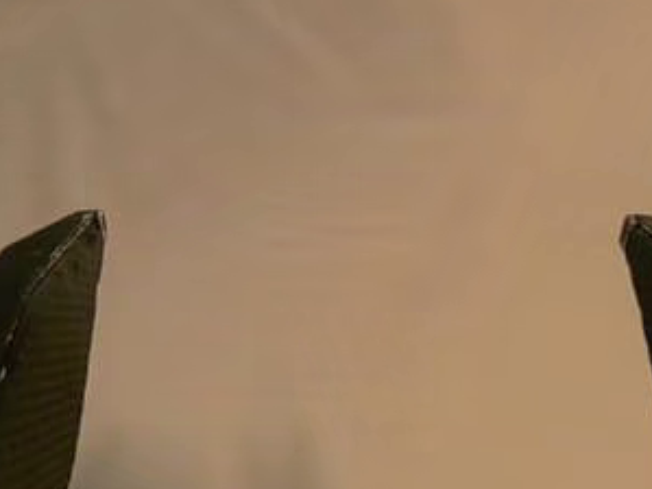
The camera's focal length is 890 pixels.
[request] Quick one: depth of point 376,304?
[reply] The camera is separated from point 376,304 by 0.463 m.
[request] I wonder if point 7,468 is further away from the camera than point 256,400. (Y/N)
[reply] N.
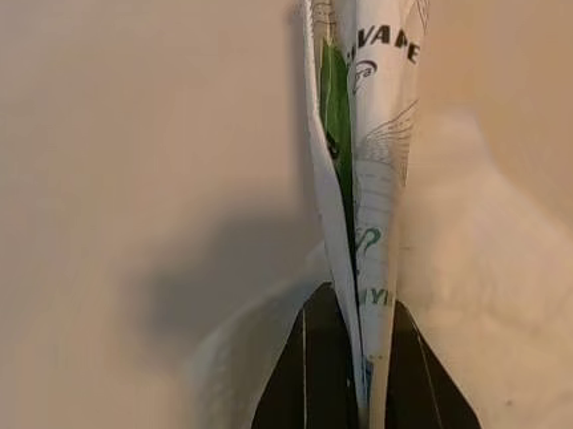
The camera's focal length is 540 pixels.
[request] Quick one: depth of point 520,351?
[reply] The camera is separated from point 520,351 by 0.101 m.
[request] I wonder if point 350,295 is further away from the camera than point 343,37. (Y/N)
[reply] N.
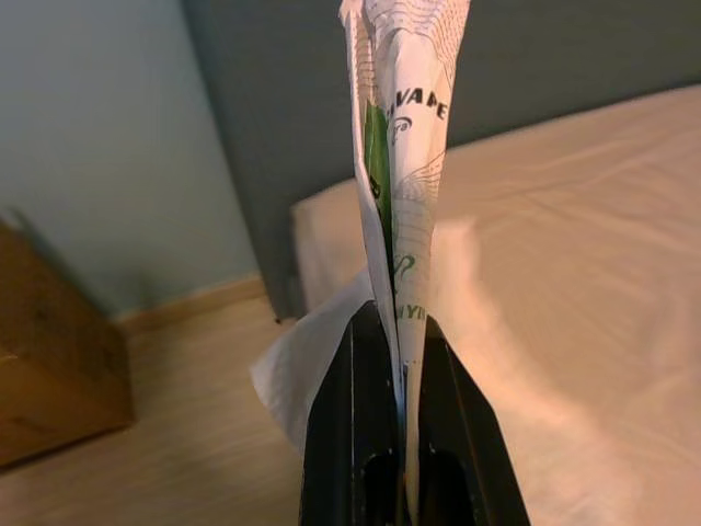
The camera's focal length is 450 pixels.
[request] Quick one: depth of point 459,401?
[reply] The camera is separated from point 459,401 by 0.070 m.
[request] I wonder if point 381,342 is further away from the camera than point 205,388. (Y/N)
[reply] N.
